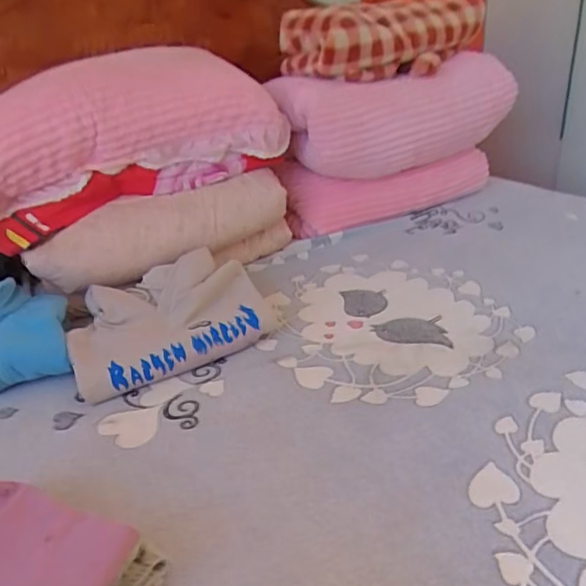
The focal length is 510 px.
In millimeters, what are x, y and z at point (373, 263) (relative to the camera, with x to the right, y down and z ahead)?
(188, -70, 1200)

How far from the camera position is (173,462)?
29.08 inches

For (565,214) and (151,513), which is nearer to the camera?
(151,513)

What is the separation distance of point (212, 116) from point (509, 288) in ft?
2.407

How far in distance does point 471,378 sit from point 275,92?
91.3 cm

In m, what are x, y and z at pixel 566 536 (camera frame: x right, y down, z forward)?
(0.307, 0.273, 0.577)

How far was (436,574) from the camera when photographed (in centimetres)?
55.3

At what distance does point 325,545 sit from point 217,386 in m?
0.351

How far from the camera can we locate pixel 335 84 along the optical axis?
121.8cm

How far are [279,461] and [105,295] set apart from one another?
0.508 meters

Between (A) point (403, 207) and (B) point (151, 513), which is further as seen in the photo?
(A) point (403, 207)

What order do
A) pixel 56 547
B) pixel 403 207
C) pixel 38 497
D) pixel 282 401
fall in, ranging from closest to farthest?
pixel 56 547 → pixel 38 497 → pixel 282 401 → pixel 403 207

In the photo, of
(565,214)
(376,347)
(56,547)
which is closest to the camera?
(56,547)

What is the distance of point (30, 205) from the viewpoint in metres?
1.013

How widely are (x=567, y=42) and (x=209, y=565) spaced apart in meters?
1.943

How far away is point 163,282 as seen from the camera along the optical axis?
3.371 ft

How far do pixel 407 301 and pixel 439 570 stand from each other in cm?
57.4

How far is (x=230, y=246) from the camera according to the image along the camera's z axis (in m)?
1.203

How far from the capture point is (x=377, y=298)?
1.079 metres

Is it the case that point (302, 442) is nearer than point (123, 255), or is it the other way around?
point (302, 442)

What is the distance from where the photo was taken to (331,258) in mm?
1250

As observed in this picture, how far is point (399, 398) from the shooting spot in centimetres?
80.7

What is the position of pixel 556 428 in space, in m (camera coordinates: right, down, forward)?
(0.369, 0.189, 0.719)
